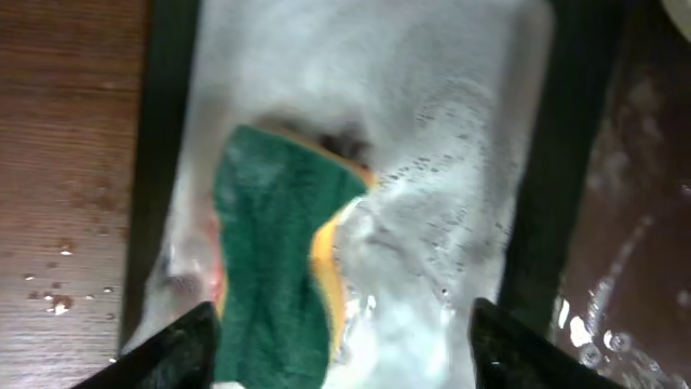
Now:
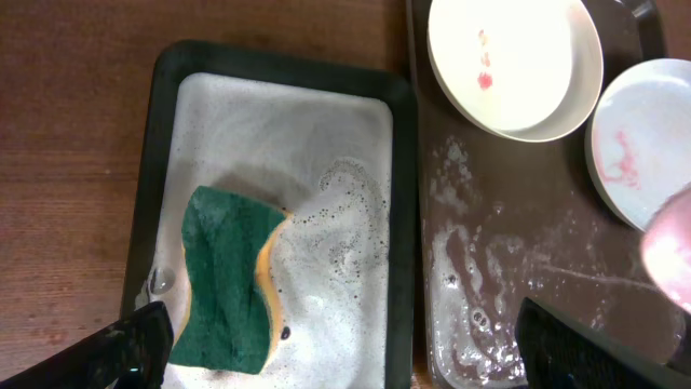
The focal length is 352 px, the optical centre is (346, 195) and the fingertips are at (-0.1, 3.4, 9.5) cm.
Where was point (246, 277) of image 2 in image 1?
[300, 270]
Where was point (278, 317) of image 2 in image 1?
[341, 323]
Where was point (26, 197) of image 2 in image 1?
[3, 116]
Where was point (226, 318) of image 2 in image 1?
[270, 320]
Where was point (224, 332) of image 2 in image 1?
[266, 338]
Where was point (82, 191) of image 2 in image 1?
[76, 113]
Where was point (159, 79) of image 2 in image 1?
out of view
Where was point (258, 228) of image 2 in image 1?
[323, 202]
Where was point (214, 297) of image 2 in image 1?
[256, 290]
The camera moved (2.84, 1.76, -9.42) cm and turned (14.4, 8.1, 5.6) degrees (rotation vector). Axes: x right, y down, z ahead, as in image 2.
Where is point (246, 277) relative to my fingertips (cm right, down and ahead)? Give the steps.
Same point in image 1: (300, 270)
Lens distortion: small
With the camera's turn undone = (300, 270) rotated by (-14.4, -8.1, -5.6) degrees = (254, 381)
Shift in y = 381 − 277 = 104 px
Pixels from centre = 381 − 195 = 186 px
Depth = (focal length × move down − pixels from centre × move ahead) ÷ shift = (352 × 1.76 − 186 × (-9.42)) ÷ 104 = (619.52 − (-1752.12)) ÷ 104 = 2371.64 ÷ 104 = 22.8 cm
Right of the camera = (x − centre x) × depth ÷ focal length = (246 − 346) × 22.8 ÷ 352 = -6.5 cm
Down from the camera = (y − centre y) × depth ÷ focal length = (277 − 195) × 22.8 ÷ 352 = 5.3 cm
From the fingertips = (right, down, depth) − fingertips = (-6.5, 5.3, 22.8) − (-0.1, 3.4, 9.5) = (-6.4, 1.9, 13.3) cm
Between the fingers? no
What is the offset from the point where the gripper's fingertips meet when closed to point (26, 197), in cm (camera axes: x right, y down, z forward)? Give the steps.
Same point in image 1: (3, 116)
Lens distortion: small
With the camera's turn undone = (3, 116) rotated by (-14.4, -8.1, -5.6) degrees = (-107, 242)
Shift in x = -107 − 26 = -133 px
Pixels from centre = -107 − 346 = -453 px
Depth = (focal length × move right − pixels from centre × move ahead) ÷ shift = (352 × 2.84 − (-453) × (-9.42)) ÷ (-133) = (999.68 − 4267.26) ÷ (-133) = -3267.58 ÷ (-133) = 24.6 cm
Right of the camera ≈ -22.7 cm
Down from the camera ≈ 0.1 cm
From the fingertips = (right, down, depth) − fingertips = (-22.7, 0.1, 24.6) − (-0.1, 3.4, 9.5) = (-22.6, -3.3, 15.1) cm
Between the fingers? no
